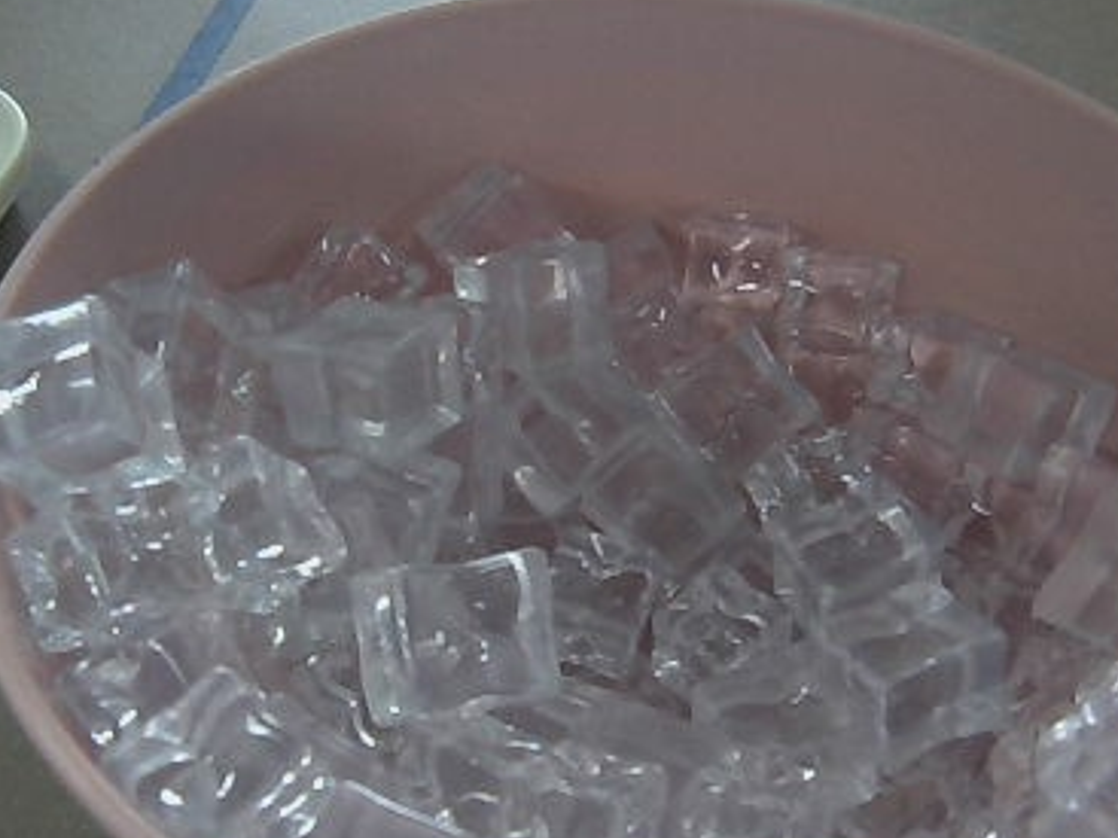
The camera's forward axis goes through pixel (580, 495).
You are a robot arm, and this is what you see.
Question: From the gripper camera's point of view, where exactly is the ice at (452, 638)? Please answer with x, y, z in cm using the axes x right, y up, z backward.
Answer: -1.9, -2.1, -20.7

